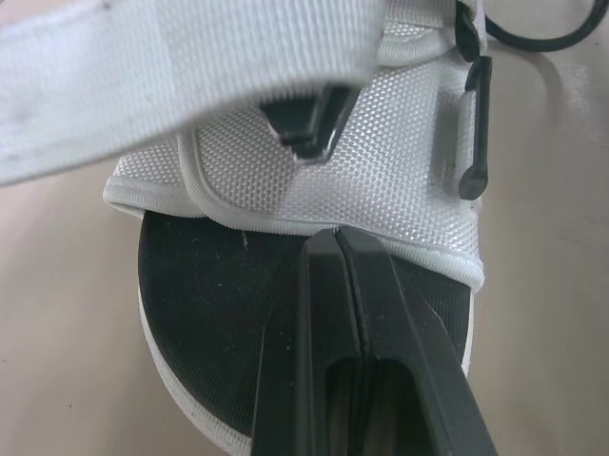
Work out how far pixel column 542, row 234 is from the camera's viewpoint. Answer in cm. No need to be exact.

13 centimeters

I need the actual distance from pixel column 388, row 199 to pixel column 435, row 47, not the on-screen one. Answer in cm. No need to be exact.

6 centimeters

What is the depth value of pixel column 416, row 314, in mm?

63 millimeters

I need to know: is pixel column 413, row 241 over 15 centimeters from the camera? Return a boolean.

false

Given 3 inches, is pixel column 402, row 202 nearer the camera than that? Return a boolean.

false

